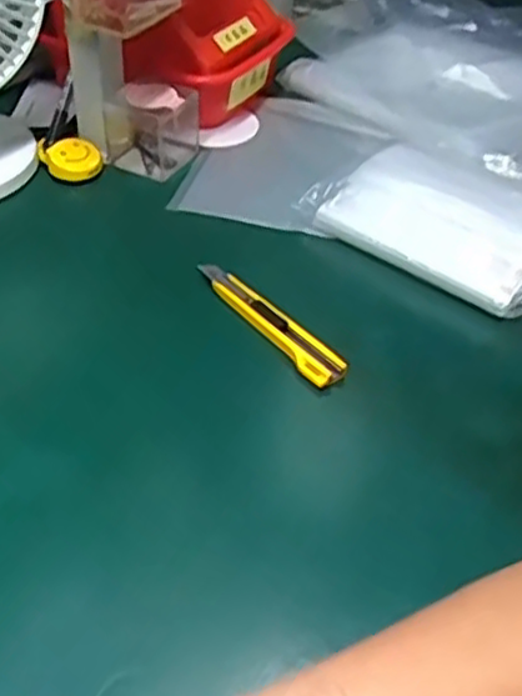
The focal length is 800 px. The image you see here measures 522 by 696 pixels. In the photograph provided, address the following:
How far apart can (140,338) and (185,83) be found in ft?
0.729

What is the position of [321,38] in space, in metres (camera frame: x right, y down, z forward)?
(0.067, -0.349, 0.911)

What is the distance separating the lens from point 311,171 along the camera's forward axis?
26.02 inches

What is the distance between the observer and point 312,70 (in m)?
0.788

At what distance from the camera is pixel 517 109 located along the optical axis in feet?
2.144

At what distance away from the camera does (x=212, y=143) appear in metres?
0.718

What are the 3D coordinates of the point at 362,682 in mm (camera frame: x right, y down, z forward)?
(33, 109, 260)

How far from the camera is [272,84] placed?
80.0 cm

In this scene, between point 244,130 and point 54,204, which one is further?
point 244,130

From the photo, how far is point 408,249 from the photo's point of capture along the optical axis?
0.555 m

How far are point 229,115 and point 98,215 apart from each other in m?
0.179

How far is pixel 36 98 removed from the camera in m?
0.773

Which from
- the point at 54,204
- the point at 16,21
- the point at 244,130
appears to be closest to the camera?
the point at 16,21

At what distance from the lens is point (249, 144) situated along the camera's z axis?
2.321 ft

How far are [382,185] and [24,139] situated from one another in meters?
0.312

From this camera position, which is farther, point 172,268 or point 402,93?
point 402,93

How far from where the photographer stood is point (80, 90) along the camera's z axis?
649 millimetres

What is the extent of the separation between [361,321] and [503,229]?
0.383ft

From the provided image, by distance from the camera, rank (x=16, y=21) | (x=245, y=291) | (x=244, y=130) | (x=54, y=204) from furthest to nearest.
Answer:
1. (x=244, y=130)
2. (x=54, y=204)
3. (x=16, y=21)
4. (x=245, y=291)

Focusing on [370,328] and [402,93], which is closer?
[370,328]

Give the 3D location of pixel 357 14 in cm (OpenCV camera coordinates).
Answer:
(10.8, -37.6, 91.5)

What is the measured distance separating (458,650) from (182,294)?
41.9 centimetres

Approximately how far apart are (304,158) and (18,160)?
0.786 feet
